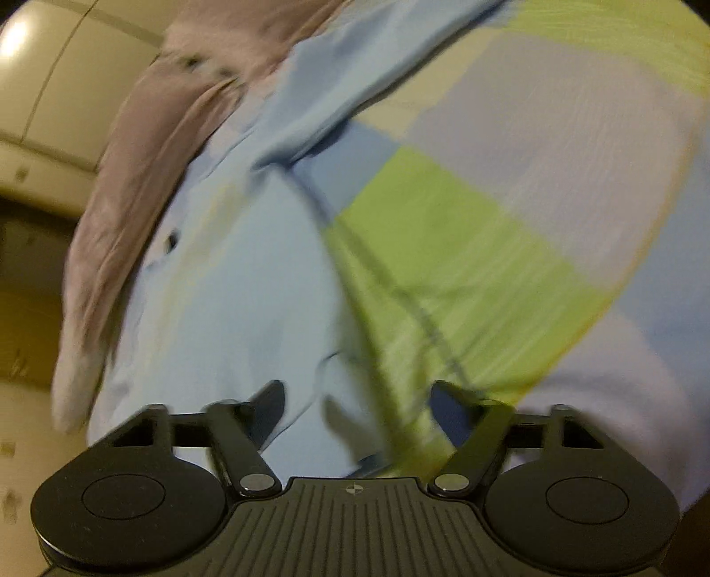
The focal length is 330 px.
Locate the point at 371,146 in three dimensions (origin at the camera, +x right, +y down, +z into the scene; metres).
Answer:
(0.018, -0.119, 0.224)

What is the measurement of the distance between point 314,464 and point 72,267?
2.561 feet

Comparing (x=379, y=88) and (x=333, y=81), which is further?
(x=333, y=81)

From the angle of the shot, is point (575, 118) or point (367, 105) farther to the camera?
point (367, 105)

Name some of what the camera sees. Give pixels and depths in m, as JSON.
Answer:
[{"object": "blanket", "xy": [147, 151], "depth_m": 0.499}, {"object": "sweatshirt", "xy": [222, 293], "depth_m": 0.318}]

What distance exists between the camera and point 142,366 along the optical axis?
48.2 cm

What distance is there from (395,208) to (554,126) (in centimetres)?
11.1

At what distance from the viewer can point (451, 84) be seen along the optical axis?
0.185 meters

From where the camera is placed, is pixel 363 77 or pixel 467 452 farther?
pixel 363 77

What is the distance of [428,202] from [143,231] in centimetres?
66.3

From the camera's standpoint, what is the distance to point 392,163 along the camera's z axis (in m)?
0.206

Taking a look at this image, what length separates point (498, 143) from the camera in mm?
155

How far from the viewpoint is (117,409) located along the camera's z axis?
57.1 cm

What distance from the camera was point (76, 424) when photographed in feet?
2.791

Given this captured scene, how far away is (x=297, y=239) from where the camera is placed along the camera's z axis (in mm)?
246

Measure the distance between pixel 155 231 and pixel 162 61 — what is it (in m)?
0.425

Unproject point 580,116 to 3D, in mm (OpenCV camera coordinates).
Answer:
(127, -102, 121)

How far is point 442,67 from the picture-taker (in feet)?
0.641
